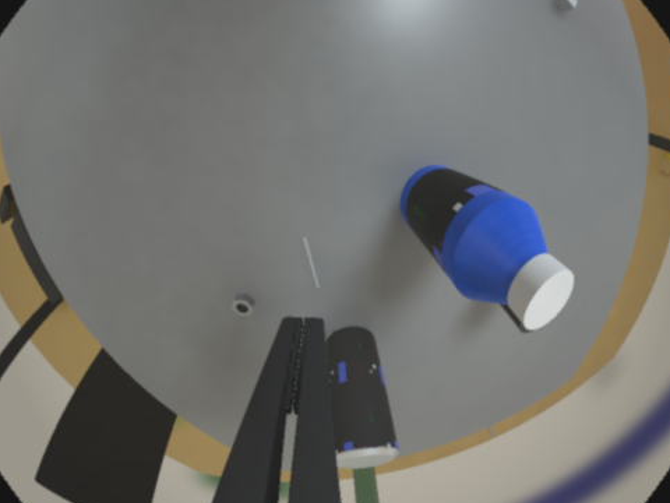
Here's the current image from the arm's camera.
Query: Figure out whether the bottle at pixel (486, 243) or the nut at pixel (242, 308) is nearer the camera.
Result: the bottle
Query: Q: distance between the nut at pixel (242, 308) and the can at pixel (359, 400)? I need it in mm.
Result: about 137mm
Query: Is the can at pixel (359, 400) less than 390mm away from where the picture was taken? Reply YES or NO.
Result: YES
Query: Point (378, 264) — depth? I need it in mm.
Result: about 213mm
Query: Guess how far point (197, 143) is from the lens. I need it in mm.
Result: about 156mm
Query: Estimate the real-world distance between point (197, 143) and the bottle at pixel (486, 243). I need it in mm.
Result: about 198mm
